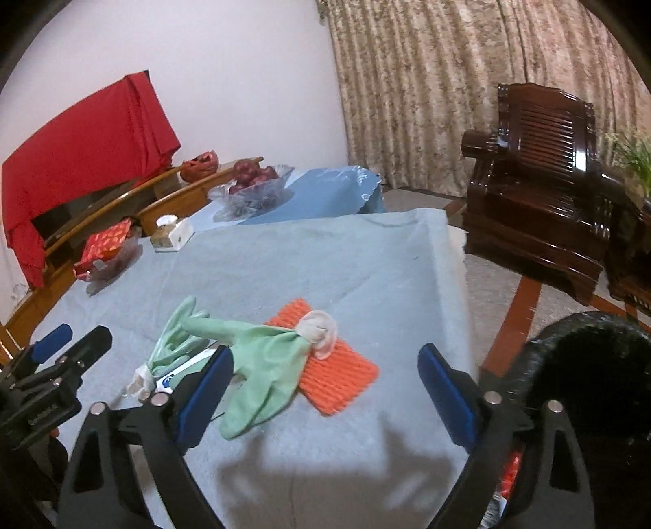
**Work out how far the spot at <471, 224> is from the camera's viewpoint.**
It's roughly 42.0 in from the lens.

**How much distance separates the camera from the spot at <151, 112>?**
It's about 34.5 in away.

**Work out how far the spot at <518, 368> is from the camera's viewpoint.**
Looks like 5.8 in.

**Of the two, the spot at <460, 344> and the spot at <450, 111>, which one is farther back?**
The spot at <450, 111>.

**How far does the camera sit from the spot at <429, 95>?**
It's roughly 58.2 in from the lens.

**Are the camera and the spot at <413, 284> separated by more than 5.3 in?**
Yes

